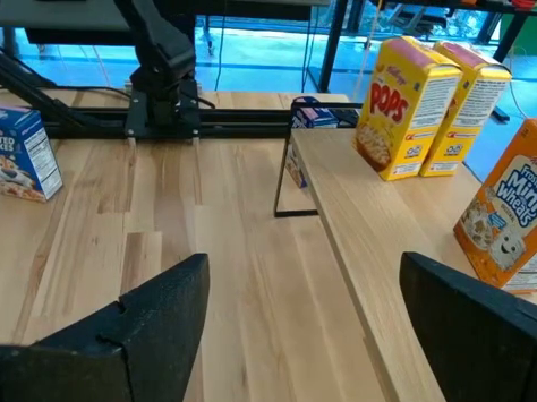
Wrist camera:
Compared to 14 centimeters, is the yellow box at (417, 75) wider? Answer yes or no.
=> No.
Longest side of the yellow box at (417, 75) — how long? Use cm.
=> Best guess, 13 centimeters.
Tell me the distance from the viewpoint to the yellow box at (417, 75). Use cm.
=> About 32 centimeters from the camera.
Estimate how far the yellow box at (417, 75) lies from the blue box at (3, 128) in the physical scene. Use cm.
=> Looks like 45 centimeters.
